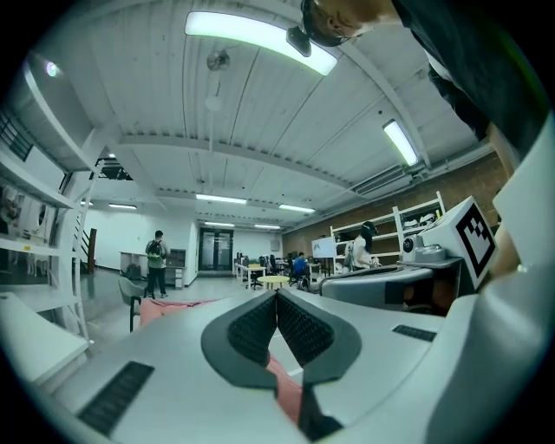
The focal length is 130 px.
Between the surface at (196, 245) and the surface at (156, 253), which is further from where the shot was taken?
The surface at (196, 245).
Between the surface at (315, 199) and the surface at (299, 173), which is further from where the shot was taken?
The surface at (315, 199).
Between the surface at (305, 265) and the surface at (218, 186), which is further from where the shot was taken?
The surface at (305, 265).
